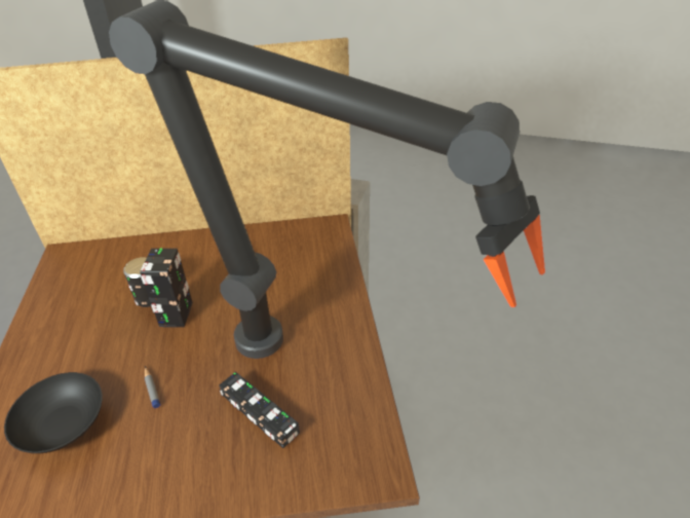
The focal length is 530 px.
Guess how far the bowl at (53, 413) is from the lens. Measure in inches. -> I'd estimate 42.4 in.
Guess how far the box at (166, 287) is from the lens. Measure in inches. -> I'd estimate 46.3 in.
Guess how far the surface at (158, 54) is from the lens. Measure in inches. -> I'd estimate 30.9 in.
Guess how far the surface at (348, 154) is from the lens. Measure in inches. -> I'd estimate 58.3 in.
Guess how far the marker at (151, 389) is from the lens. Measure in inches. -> I'd estimate 43.6 in.
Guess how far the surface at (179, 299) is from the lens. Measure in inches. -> I'd estimate 48.2 in.
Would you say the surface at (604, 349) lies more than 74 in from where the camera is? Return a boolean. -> True
